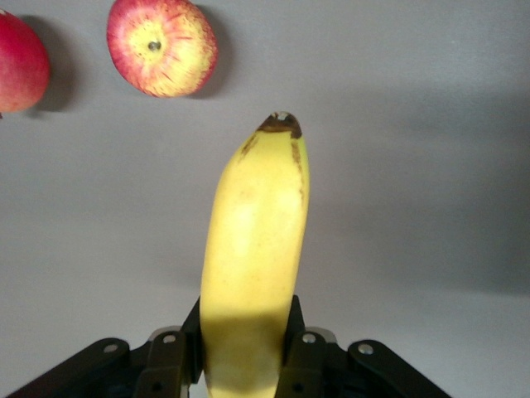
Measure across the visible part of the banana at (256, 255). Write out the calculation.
Real size ≈ 3.5 cm
Opposite edges: (206, 247), (298, 263)
Size in pixels = √((298 − 206)² + (263 − 247)²) = 93 px
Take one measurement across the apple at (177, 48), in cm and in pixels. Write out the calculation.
Real size ≈ 7.5 cm
Opposite edges: (108, 48), (217, 48)
Size in pixels = 217 − 108 = 109 px
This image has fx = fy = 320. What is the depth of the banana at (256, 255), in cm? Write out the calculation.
Depth = focal length × real size ÷ size in pixels = 320 × 3.5 ÷ 93 = 12.0 cm
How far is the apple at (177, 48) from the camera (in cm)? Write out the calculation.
Depth = focal length × real size ÷ size in pixels = 320 × 7.5 ÷ 109 = 22.0 cm
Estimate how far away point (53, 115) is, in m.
0.305
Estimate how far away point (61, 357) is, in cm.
42.3
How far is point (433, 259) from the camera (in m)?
0.320
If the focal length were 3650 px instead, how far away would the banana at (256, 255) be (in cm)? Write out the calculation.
Depth = focal length × real size ÷ size in pixels = 3650 × 3.5 ÷ 93 = 137.4 cm
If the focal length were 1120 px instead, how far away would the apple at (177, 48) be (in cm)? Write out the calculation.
Depth = focal length × real size ÷ size in pixels = 1120 × 7.5 ÷ 109 = 77.1 cm
